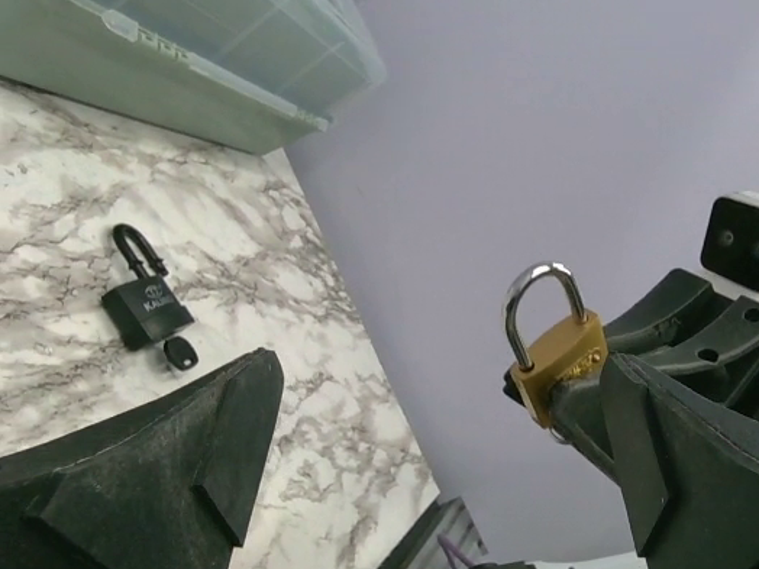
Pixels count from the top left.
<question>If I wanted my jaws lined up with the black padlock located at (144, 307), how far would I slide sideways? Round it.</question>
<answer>left: 23 cm</answer>
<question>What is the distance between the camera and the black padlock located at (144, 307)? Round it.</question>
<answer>42 cm</answer>
